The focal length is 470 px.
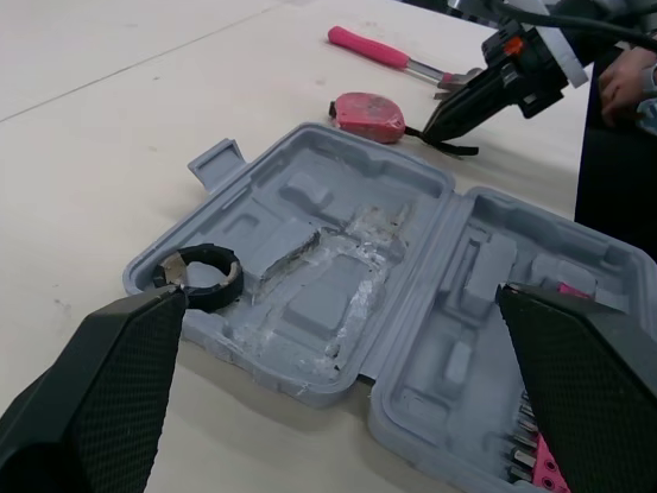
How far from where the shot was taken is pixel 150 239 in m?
0.262

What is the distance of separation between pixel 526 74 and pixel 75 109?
33.6cm

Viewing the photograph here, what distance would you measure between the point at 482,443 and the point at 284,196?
0.572 ft

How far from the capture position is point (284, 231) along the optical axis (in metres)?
0.259

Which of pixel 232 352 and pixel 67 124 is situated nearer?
pixel 232 352

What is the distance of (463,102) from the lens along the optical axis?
0.366 m

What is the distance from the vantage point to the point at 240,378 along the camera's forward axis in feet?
0.675

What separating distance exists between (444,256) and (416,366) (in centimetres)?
7.3

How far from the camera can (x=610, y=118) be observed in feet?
3.152

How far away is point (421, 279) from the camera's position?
0.813ft

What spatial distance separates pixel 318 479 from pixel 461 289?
4.88 inches

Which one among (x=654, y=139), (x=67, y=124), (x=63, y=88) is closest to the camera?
(x=67, y=124)

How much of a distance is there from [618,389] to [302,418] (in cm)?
15.1

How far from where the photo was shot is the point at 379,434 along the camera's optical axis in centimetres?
18.4

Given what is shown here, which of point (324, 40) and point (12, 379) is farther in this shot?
point (324, 40)

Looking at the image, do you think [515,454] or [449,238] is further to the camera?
[449,238]

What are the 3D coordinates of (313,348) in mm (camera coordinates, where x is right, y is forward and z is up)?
(-8, 217, -48)

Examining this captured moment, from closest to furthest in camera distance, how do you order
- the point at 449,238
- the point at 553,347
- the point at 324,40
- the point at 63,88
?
the point at 553,347 → the point at 449,238 → the point at 63,88 → the point at 324,40

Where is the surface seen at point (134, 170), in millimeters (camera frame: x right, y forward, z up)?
(-130, 306, 51)

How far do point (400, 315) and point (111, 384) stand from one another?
0.179 meters

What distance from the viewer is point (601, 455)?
0.228ft

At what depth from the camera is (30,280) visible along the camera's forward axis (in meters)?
0.226

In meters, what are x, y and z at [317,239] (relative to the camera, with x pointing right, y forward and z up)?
(-0.007, 0.268, 0.004)
